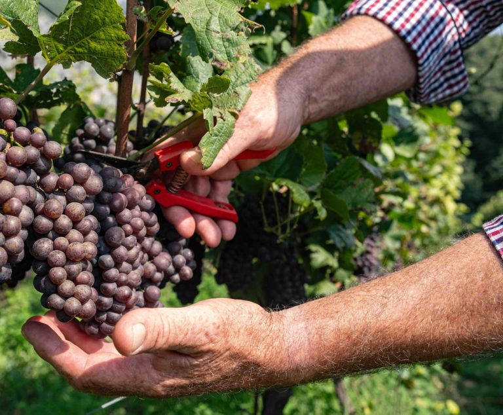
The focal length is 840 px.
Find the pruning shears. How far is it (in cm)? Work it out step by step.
Pixel: (177, 180)
Opposite edges: (78, 151), (234, 208)
Size in the image = √((234 − 78)² + (208 − 151)²) = 166 px
Physical size ≈ 13.0 cm
Distance from the camera = focal length × physical size / size in the image = 840 × 13.0 / 166 = 65.8 cm
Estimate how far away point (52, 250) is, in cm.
56.0
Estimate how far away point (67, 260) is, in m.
0.56
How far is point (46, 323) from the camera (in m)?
0.63
